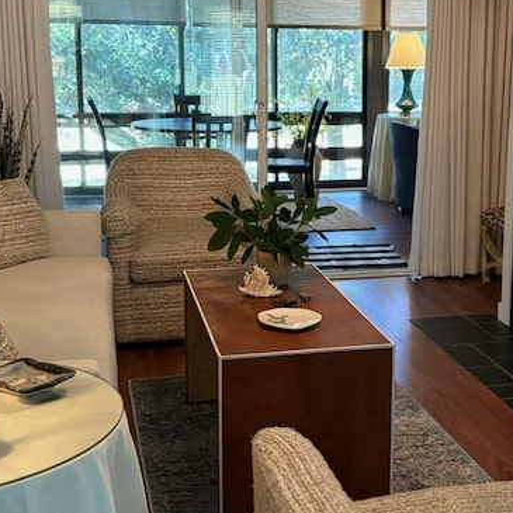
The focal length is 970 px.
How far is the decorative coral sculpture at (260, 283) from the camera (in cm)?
337.5
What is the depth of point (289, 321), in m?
3.064
